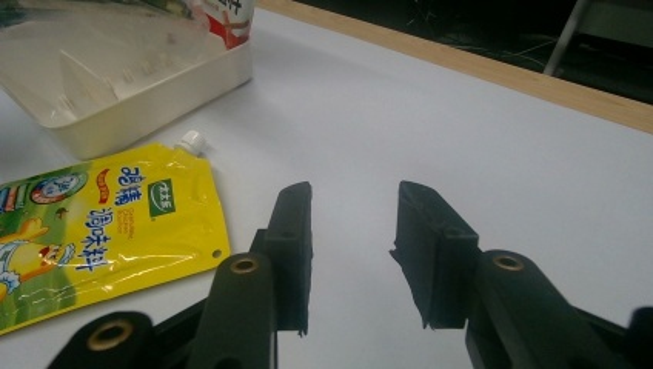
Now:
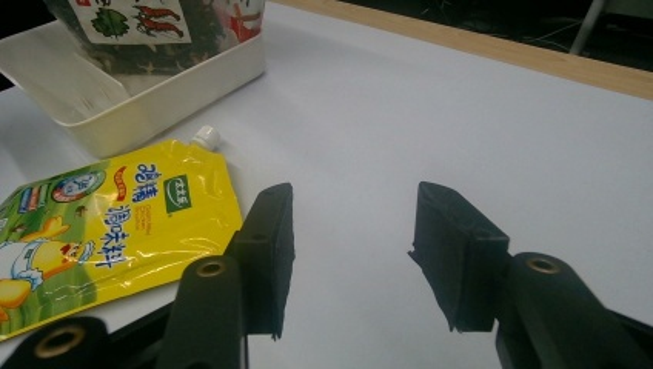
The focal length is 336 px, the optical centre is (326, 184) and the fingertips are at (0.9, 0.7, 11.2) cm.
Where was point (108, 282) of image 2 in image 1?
[89, 285]
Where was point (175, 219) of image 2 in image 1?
[159, 224]
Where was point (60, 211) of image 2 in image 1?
[39, 213]
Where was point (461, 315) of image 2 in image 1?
[433, 313]
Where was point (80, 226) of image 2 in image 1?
[60, 229]
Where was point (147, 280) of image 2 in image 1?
[128, 284]
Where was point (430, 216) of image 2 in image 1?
[408, 214]
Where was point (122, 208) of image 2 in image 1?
[104, 211]
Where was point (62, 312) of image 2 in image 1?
[40, 315]
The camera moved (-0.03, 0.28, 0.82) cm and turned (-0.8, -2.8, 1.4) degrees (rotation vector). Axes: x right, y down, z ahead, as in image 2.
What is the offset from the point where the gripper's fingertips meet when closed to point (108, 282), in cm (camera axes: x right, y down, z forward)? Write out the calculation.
In image 1: (89, 285)
Lens distortion: small
With the camera's turn undone = (89, 285) rotated by (0.8, 2.8, -1.4) degrees = (116, 282)
Shift in x = 116 - 108 = 8 px, too small to triangulate
Estimated depth ≈ 22.1 cm
Right of the camera ≈ -14.5 cm
Down from the camera ≈ 6.5 cm
From the fingertips = (right, down, depth) - fingertips = (-14.5, 6.5, 22.1) - (0.9, 0.7, 11.2) = (-15.4, 5.8, 10.9) cm
Between the fingers? no
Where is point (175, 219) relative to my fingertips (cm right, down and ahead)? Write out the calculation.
In image 1: (159, 224)
Lens distortion: small
With the camera's turn undone = (159, 224) rotated by (0.8, 2.8, -1.4) degrees = (180, 222)
Shift in x = 180 - 175 = 5 px, too small to triangulate
Estimated depth ≈ 25.2 cm
Right of the camera = (x - centre x) × depth / focal length = (175 - 326) × 25.2 / 336 = -11.3 cm
Down from the camera = (y - centre y) × depth / focal length = (219 - 184) × 25.2 / 336 = 2.6 cm
From the fingertips = (right, down, depth) - fingertips = (-11.3, 2.6, 25.2) - (0.9, 0.7, 11.2) = (-12.2, 1.9, 14.0) cm
Between the fingers? no
